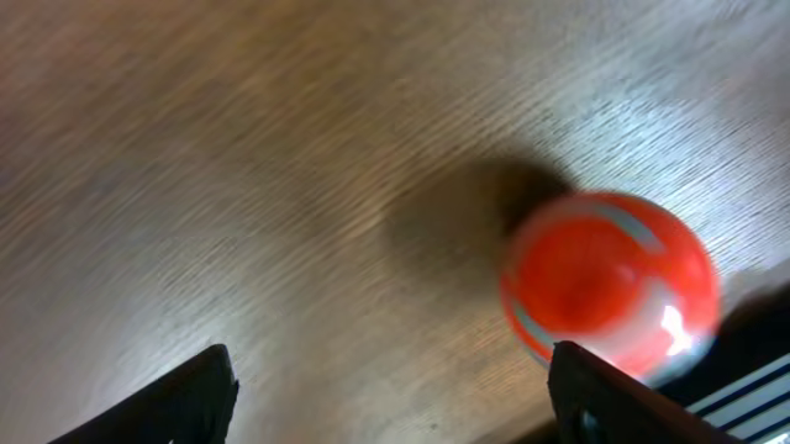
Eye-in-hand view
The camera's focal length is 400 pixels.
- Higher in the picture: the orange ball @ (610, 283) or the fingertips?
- In the picture, the orange ball @ (610, 283) appears higher than the fingertips.
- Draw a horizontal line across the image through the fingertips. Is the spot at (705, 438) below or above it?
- The spot at (705, 438) appears below the fingertips in the image.
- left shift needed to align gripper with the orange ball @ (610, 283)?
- nope
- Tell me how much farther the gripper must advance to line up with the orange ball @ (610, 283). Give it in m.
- Looks like 0.017m.
